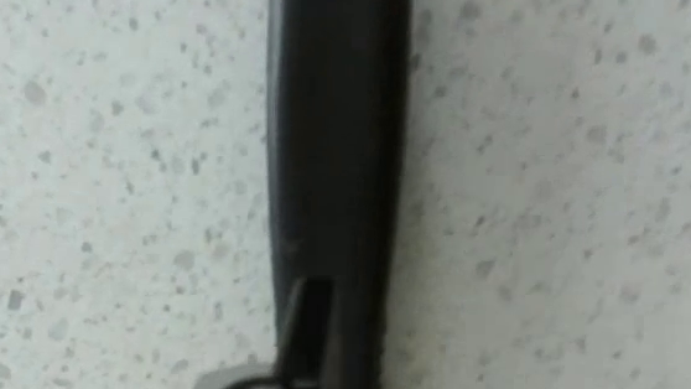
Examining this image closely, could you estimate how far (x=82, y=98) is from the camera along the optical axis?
8.28 inches

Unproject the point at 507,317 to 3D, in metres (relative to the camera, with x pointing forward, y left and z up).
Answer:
(0.213, -0.038, -0.029)

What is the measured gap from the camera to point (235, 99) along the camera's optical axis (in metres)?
0.208

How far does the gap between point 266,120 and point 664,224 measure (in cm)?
9.4

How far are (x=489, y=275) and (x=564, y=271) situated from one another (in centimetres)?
1.7

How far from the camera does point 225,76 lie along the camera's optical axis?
20.7 centimetres

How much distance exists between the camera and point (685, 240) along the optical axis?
20.6 centimetres

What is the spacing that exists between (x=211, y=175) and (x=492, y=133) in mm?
65

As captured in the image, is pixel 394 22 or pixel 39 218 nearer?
pixel 394 22

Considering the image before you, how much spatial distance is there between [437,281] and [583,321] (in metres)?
0.036

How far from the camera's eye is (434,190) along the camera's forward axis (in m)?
0.208

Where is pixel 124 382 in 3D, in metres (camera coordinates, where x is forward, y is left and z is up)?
(0.223, 0.054, -0.046)

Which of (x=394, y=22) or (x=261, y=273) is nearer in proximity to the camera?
(x=394, y=22)

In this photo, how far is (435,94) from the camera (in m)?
0.204

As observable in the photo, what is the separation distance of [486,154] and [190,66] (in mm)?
70

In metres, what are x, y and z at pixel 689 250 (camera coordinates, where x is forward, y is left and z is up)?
(0.207, -0.080, -0.013)

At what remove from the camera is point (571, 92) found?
0.661 feet

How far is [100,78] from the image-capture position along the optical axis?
209 millimetres

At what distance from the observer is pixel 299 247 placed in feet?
0.654

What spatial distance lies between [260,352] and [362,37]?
80mm

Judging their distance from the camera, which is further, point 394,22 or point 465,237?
point 465,237
